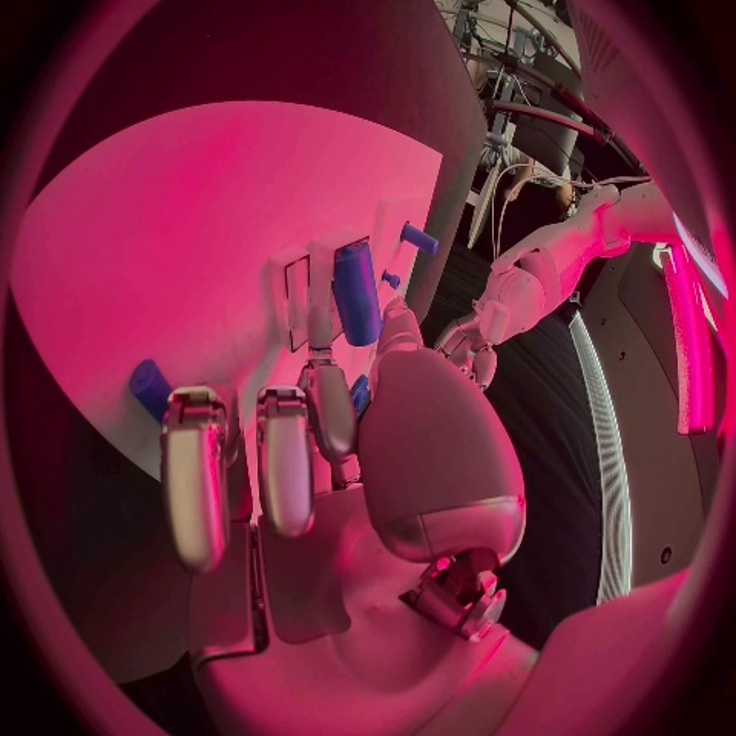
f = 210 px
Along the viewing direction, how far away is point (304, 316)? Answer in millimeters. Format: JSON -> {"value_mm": 132}
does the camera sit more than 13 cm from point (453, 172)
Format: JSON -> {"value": true}
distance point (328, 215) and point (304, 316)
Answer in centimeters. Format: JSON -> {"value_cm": 5.7}
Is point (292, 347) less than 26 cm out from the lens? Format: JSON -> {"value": true}
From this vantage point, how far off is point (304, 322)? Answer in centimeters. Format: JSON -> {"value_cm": 13.5}
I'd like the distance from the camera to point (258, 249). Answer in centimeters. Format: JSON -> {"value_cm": 9.2}
